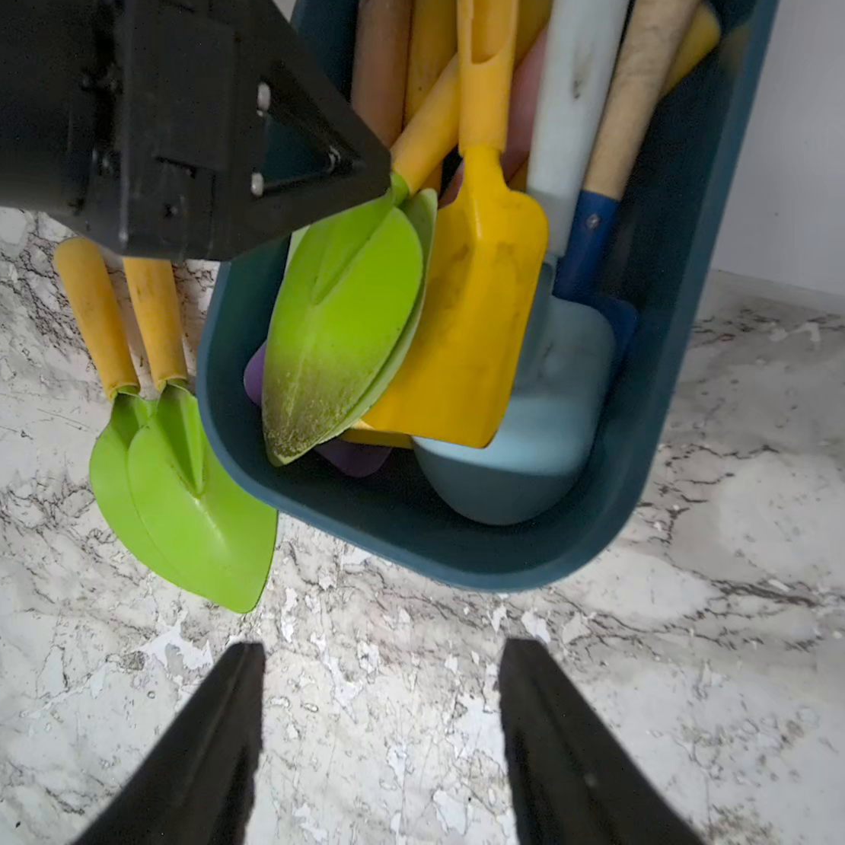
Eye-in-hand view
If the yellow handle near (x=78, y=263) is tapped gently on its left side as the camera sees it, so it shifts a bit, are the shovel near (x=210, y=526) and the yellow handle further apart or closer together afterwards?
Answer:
closer together
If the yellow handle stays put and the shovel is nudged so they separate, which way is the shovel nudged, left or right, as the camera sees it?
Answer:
right
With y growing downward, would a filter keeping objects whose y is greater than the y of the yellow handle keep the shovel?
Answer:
yes
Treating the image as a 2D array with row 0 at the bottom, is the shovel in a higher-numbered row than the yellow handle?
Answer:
no
